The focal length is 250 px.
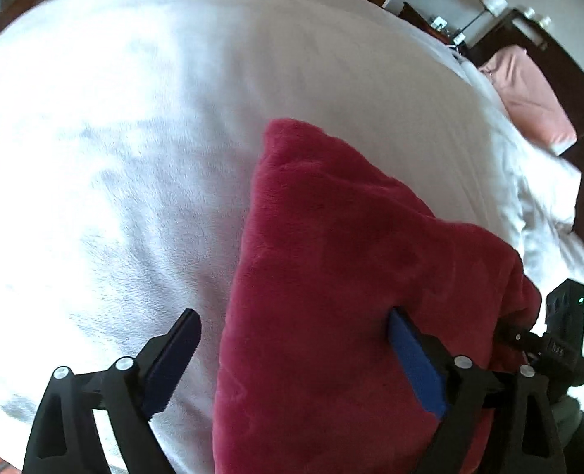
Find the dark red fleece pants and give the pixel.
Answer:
(338, 297)

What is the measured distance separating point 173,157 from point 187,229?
5.2cm

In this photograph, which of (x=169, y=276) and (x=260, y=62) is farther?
(x=260, y=62)

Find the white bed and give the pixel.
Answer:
(110, 173)

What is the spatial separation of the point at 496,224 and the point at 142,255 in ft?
1.647

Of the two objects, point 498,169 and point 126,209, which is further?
point 498,169

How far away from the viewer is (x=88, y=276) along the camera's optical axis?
12.7 centimetres

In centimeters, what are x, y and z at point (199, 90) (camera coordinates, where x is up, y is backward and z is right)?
(11.9, -17.3, -7.5)

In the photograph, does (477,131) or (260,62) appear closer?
(260,62)

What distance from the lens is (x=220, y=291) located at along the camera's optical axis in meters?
0.151

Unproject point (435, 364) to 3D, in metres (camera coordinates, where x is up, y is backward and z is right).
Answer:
(-0.045, -0.072, 0.051)

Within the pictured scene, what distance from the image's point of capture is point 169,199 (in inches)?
5.95

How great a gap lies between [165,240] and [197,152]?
0.063m

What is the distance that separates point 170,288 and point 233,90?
0.525 feet

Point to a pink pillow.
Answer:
(528, 95)

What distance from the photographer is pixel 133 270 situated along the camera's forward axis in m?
0.137

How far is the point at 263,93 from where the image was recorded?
194 mm

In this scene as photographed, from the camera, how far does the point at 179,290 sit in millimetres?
142

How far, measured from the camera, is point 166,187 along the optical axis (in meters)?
0.152

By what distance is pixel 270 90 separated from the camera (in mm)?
197
